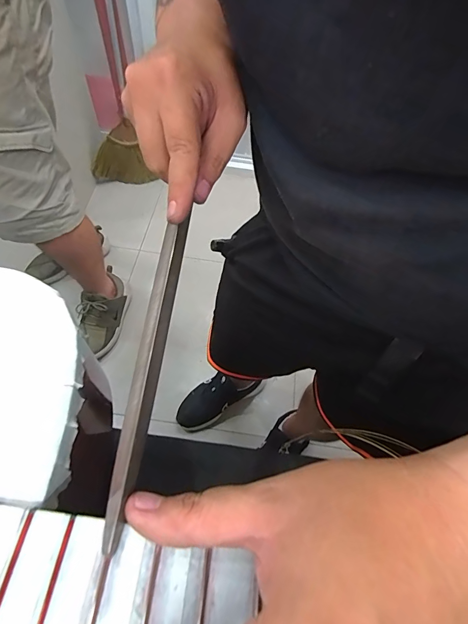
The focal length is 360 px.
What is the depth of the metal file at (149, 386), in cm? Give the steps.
Endpoints: (179, 224), (108, 558)
True size ~ 17.1 cm
Size in pixels = sqrt((179 - 108)**2 + (558 - 224)**2) = 341 px
Distance = focal length * true size / size in pixels = 360 * 17.1 / 341 = 18.1 cm
